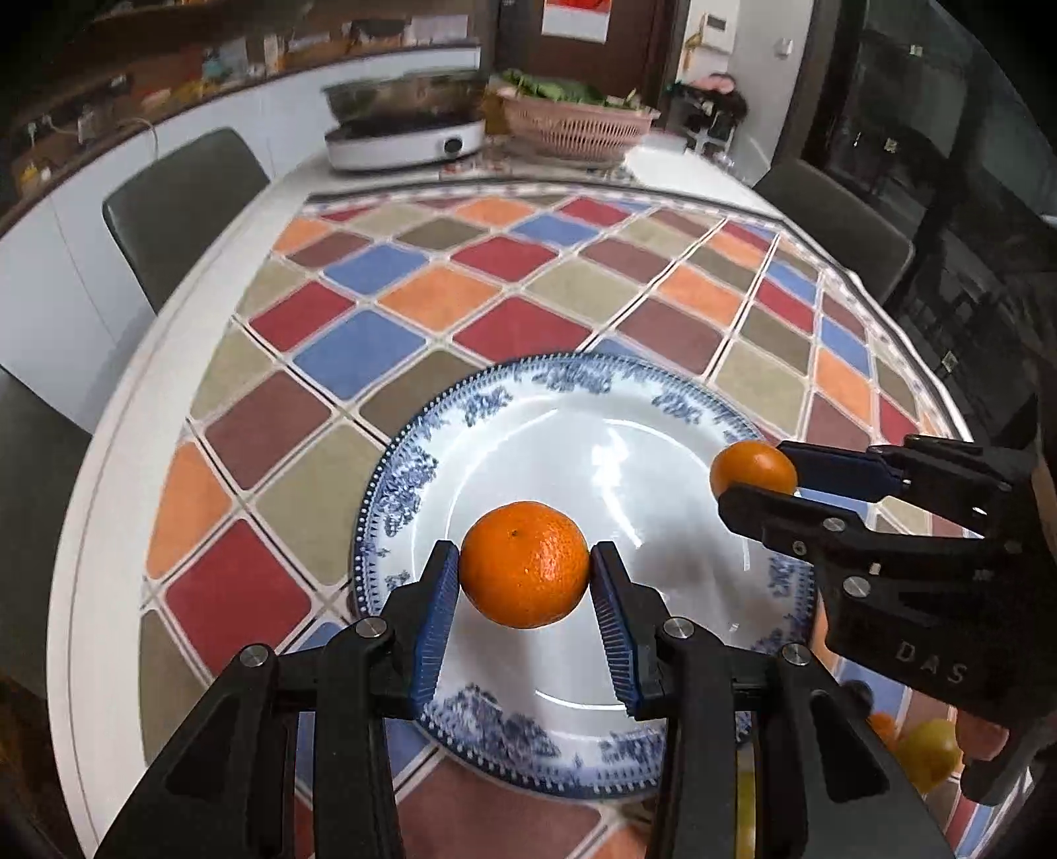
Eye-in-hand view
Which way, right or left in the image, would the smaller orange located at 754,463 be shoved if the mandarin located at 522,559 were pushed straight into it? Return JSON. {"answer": "right"}
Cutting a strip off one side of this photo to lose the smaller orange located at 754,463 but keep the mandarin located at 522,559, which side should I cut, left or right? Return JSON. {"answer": "right"}
